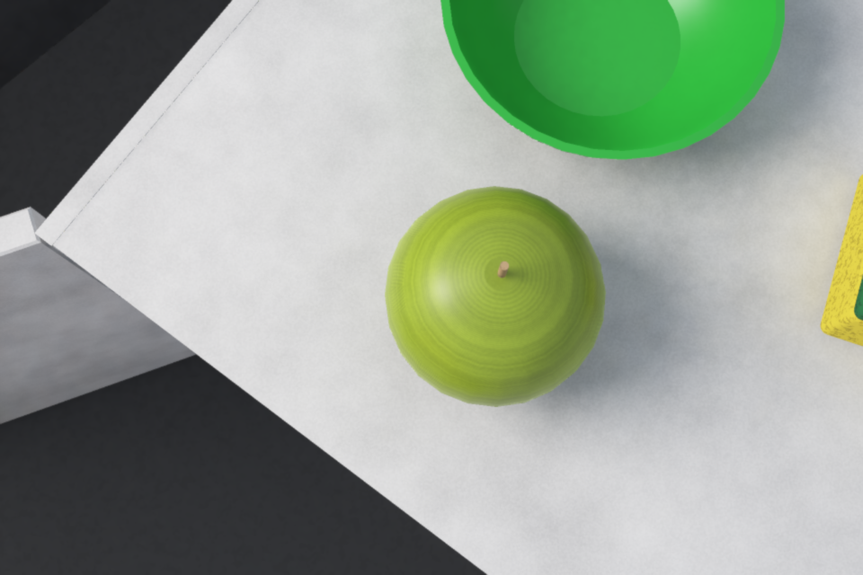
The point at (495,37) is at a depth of 36.9 centimetres.
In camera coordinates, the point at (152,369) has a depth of 61.9 centimetres.
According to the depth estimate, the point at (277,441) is 61.4 centimetres from the camera.
